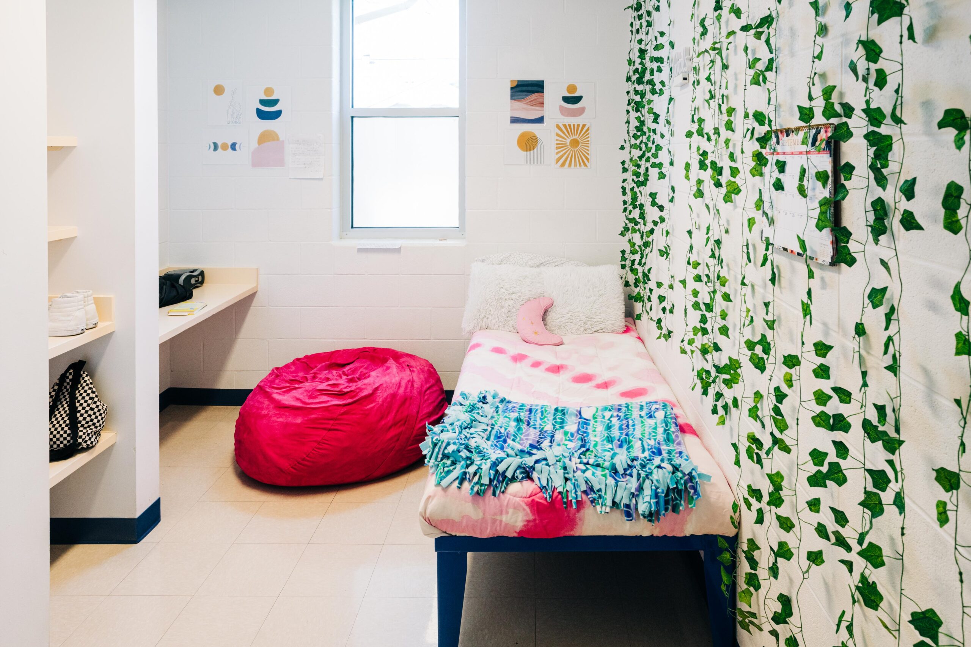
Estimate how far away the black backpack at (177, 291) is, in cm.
386.8
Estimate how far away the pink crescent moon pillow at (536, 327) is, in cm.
382.4
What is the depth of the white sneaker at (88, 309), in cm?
264.1
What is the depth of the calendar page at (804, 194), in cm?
160.0
